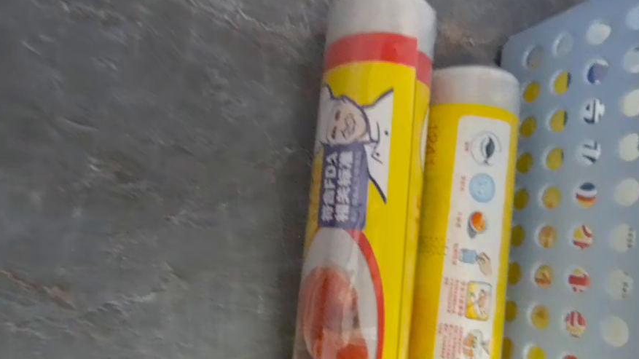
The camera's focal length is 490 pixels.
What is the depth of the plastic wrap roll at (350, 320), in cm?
16.2
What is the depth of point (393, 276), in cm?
15.9
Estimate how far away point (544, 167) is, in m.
0.199
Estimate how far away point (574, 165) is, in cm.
18.7
